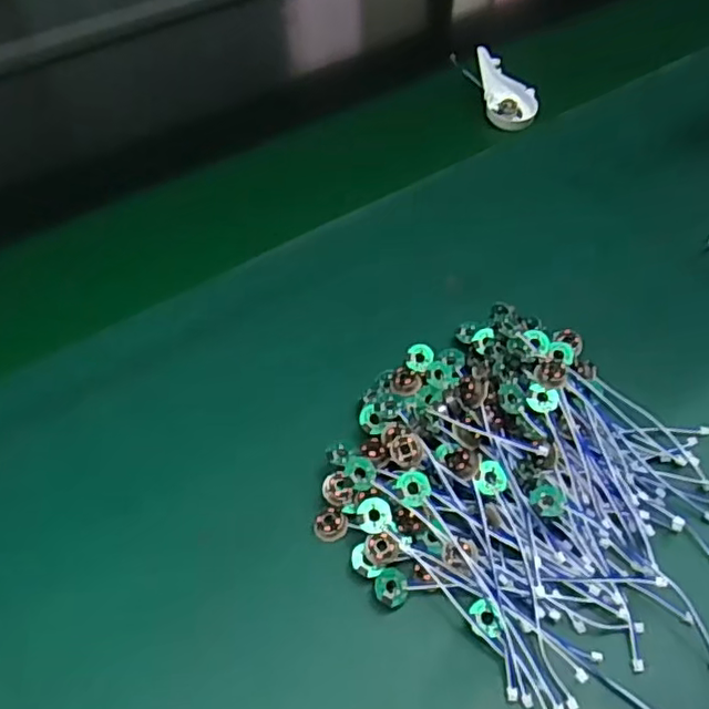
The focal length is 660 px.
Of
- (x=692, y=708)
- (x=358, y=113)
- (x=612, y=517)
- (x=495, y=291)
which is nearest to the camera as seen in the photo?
(x=692, y=708)

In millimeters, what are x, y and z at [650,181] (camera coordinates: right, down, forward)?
(247, -144, 553)

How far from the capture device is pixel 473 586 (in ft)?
1.05

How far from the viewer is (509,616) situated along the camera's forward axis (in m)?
0.31

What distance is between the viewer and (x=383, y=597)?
0.33 metres

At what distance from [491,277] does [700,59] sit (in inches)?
15.40

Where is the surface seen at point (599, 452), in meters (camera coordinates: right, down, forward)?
(0.134, 0.053, 0.362)

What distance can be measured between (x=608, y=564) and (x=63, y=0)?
4.331 feet

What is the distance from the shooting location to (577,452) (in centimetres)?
35.8

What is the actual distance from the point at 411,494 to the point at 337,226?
24.4 centimetres

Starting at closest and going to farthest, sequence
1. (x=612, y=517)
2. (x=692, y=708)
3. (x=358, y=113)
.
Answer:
(x=692, y=708), (x=612, y=517), (x=358, y=113)

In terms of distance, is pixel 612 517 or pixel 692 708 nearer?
pixel 692 708

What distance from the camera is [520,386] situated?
1.217 ft

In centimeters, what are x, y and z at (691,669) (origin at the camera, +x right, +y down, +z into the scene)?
(15.6, 14.6, 30.8)

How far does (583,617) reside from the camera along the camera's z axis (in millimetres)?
320

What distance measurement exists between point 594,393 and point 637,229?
0.647 ft

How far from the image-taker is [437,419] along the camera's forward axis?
35.9 cm

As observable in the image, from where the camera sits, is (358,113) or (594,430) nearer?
(594,430)

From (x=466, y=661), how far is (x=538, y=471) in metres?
0.10

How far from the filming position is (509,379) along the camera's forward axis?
14.65 inches

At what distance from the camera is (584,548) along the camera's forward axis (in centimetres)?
33.7

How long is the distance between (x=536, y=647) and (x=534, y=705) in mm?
24

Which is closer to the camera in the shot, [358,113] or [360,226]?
[360,226]
